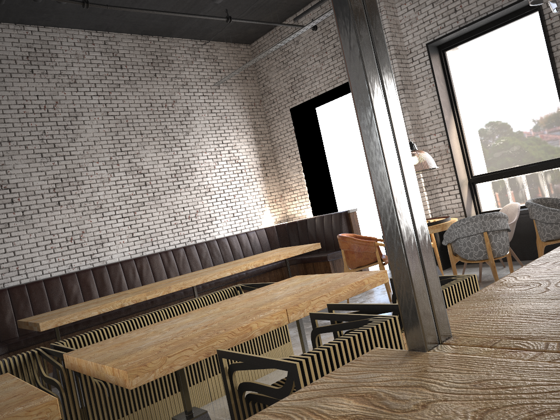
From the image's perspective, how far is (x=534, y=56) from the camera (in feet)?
21.3

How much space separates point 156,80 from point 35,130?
2.33m

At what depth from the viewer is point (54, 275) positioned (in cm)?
714

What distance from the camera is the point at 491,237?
4752 millimetres

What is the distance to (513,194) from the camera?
6.94m

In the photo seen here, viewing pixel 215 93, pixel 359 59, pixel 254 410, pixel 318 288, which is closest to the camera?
pixel 359 59

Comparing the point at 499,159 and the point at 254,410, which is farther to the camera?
the point at 499,159

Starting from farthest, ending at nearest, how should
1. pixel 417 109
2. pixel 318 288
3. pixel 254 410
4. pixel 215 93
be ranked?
pixel 215 93, pixel 417 109, pixel 318 288, pixel 254 410

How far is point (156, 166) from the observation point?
8476 mm

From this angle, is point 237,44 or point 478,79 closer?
point 478,79

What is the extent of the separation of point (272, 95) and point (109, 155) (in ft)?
12.0

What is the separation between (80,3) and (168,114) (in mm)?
3313

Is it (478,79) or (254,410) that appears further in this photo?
(478,79)

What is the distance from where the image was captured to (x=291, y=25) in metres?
7.76

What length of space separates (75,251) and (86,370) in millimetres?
5119

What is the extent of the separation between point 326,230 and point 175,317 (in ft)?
18.0

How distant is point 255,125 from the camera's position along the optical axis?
10.1m

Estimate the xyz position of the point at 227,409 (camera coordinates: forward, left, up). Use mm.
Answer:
(3550, 382, -1536)

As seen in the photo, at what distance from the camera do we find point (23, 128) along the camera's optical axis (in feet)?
23.6

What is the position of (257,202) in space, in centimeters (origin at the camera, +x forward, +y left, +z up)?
(978, 45, -4)

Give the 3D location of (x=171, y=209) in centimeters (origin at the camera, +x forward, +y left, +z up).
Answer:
(853, 190, -16)

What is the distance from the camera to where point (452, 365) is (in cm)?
72

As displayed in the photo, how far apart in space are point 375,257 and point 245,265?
180 cm
